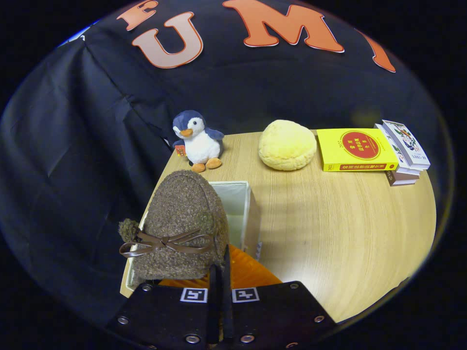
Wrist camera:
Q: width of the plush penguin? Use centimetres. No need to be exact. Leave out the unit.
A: 12
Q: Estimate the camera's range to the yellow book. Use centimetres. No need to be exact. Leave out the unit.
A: 34
